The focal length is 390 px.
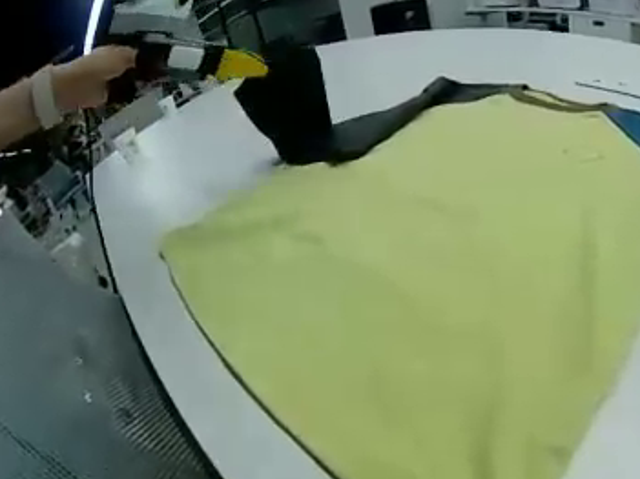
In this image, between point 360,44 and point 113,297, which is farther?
point 360,44

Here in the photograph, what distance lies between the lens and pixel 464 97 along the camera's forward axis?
0.409m

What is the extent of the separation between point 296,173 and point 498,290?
24.2 cm

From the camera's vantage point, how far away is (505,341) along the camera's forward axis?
0.146 meters

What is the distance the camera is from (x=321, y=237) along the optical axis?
0.863ft

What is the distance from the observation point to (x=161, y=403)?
0.210 meters

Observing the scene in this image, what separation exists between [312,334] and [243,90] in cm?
26.6

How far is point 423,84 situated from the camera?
52.0 centimetres

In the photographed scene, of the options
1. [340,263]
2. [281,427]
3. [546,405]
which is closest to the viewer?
[546,405]

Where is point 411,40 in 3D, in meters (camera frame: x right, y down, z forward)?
(0.210, -0.575, 0.976)

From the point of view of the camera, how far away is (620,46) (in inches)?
24.00

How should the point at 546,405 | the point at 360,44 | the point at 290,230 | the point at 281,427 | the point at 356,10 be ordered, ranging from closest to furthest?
the point at 546,405 < the point at 281,427 < the point at 290,230 < the point at 360,44 < the point at 356,10

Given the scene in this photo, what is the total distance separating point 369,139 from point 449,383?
0.889 feet

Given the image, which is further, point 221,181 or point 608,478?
point 221,181

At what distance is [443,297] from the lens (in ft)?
0.593

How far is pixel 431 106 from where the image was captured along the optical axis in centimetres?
40.3

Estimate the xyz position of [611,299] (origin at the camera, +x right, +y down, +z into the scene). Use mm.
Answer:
(134, 24, 140)

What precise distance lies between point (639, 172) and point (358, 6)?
3.149 m

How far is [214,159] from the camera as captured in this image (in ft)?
1.800

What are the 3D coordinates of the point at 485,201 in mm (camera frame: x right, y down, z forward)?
(105, -27, 232)

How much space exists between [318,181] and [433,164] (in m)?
0.099

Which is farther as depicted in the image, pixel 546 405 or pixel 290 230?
pixel 290 230

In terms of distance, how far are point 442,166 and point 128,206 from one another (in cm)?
49.6
